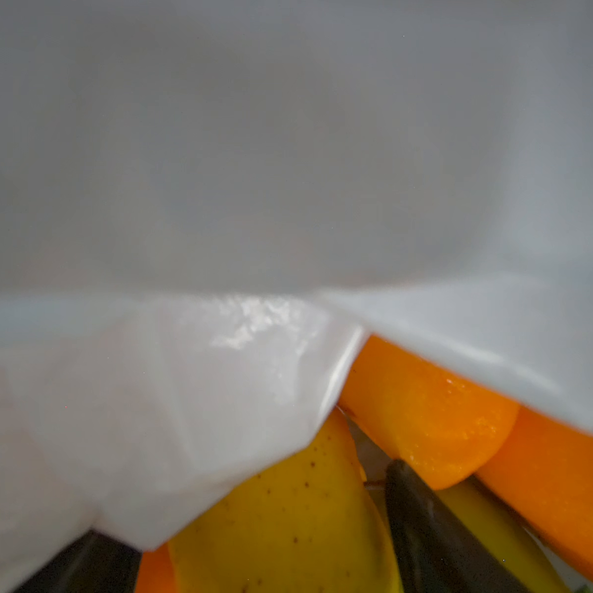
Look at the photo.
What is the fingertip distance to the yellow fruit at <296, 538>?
Around 1.9 cm to the yellow fruit at <296, 538>.
